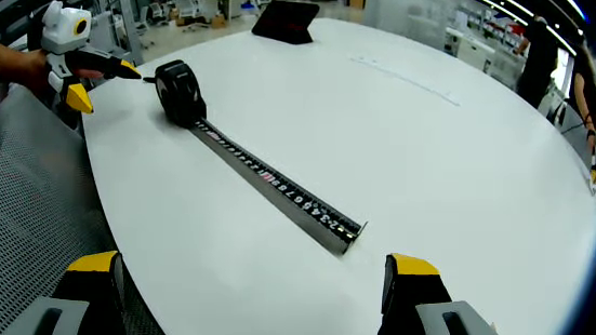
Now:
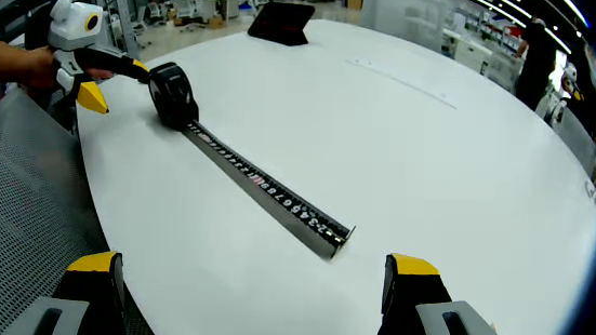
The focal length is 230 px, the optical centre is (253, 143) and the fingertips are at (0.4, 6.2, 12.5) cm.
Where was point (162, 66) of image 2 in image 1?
[169, 64]
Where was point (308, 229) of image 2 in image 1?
[320, 226]
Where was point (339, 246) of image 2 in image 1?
[350, 242]
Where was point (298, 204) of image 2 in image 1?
[309, 201]
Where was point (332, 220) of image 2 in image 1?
[343, 217]
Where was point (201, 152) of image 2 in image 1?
[210, 150]
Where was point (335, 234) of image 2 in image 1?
[346, 230]
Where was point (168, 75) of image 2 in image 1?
[175, 72]
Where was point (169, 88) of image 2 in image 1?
[176, 85]
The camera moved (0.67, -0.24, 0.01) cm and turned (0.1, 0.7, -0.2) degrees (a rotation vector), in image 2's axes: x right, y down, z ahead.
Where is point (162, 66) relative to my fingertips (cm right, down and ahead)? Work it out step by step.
Same point in image 1: (169, 64)
Lens distortion: too large to triangulate
Depth ≈ 28.9 cm
Right of the camera ≈ -12.6 cm
Down from the camera ≈ -10.7 cm
Offset = (right, down, depth) - fingertips = (-12.6, -10.7, 28.9) - (0.4, 6.2, 12.5) = (-13.0, -16.9, 16.4) cm
If I closed now, would that point be between the fingertips? no
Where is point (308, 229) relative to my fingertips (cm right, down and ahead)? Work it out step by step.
Same point in image 1: (320, 226)
Lens distortion: small
Corrected for the turn = (320, 226) rotated by (-0.1, -0.7, 0.2) degrees = (317, 226)
Shift in x = 317 - 308 = 9 px, too small to triangulate
Depth ≈ 17.2 cm
Right of the camera ≈ 4.4 cm
Down from the camera ≈ 7.0 cm
Offset = (right, down, depth) - fingertips = (4.4, 7.0, 17.2) - (0.4, 6.2, 12.5) = (4.0, 0.8, 4.7) cm
If I closed now, would that point be between the fingertips? no
